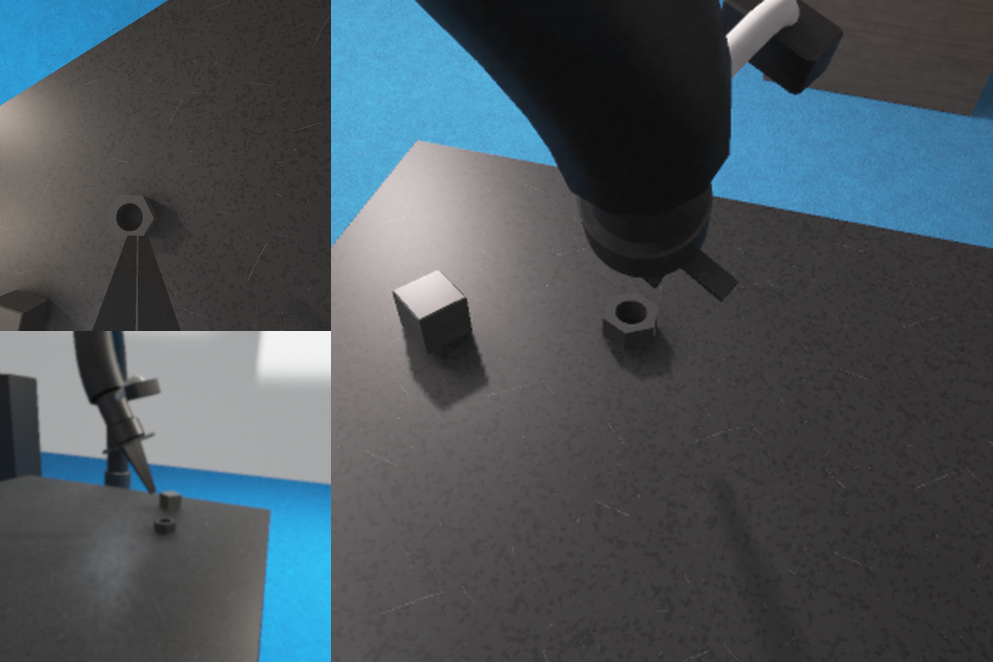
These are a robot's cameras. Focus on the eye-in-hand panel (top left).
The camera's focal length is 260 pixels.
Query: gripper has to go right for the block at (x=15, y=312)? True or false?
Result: False
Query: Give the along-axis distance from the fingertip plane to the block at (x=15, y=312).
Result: 30 mm
